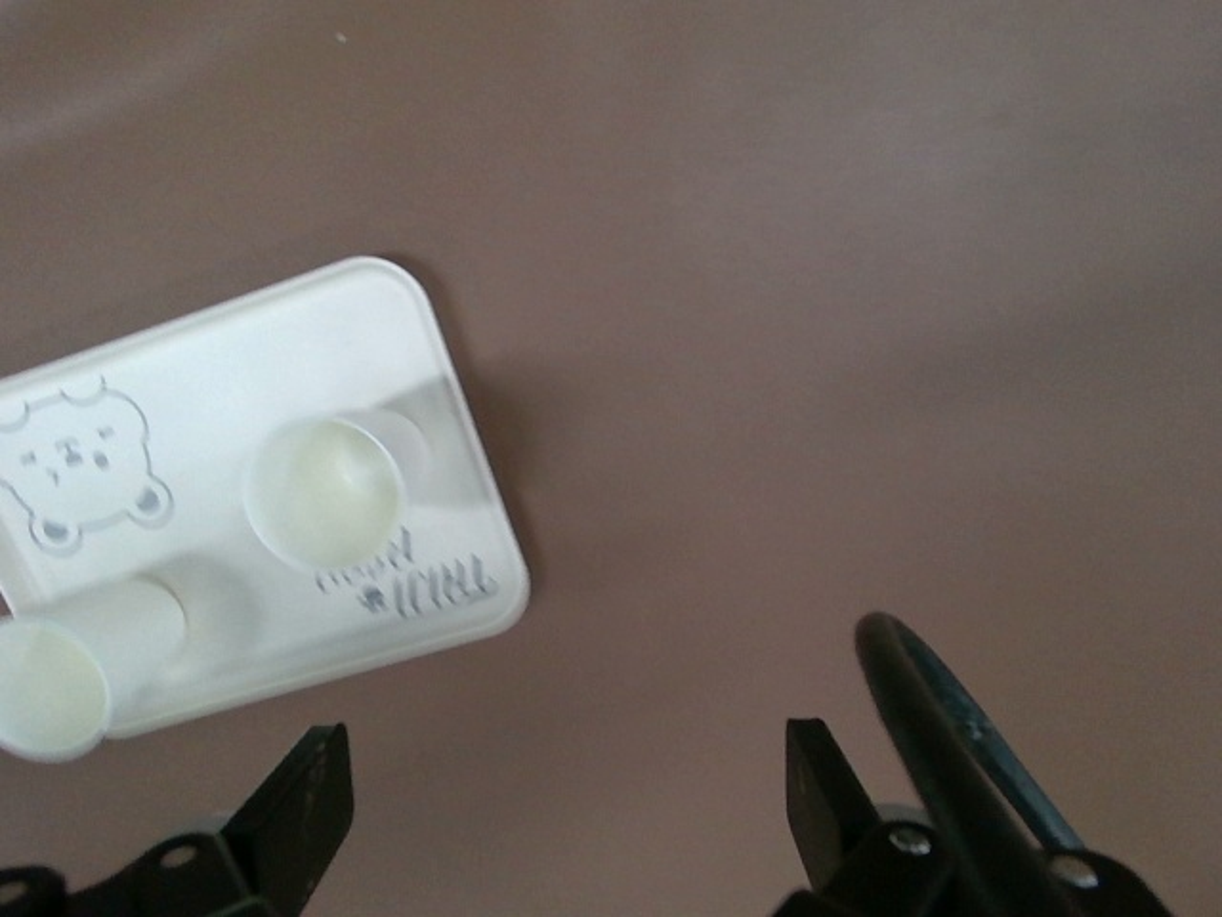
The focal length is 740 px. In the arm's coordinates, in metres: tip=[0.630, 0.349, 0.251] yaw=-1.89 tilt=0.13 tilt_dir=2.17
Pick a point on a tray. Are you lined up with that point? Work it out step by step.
Tray: at (230, 375)
Where the gripper would land: (627, 469)
Error right in the image: about -0.222 m
Error up in the image: about 0.054 m
Image right, in the arm's axes = (cos(yaw), sin(yaw)) = (cos(-1.89), sin(-1.89)) = (-0.314, -0.949)
Image up, in the arm's axes = (-sin(yaw), cos(yaw)) = (0.949, -0.314)
Move = error right * image right + error up * image up = -0.222 * (-0.314, -0.949) + 0.054 * (0.949, -0.314) = (0.121, 0.194) m
Target = tip + move = (0.630, 0.349) + (0.121, 0.194) = (0.751, 0.543) m
Distance to move = sqrt(0.121^2 + 0.194^2) = 0.229 m
Lined up (within 0.02 m)? 0.229 >= 0.02, so no
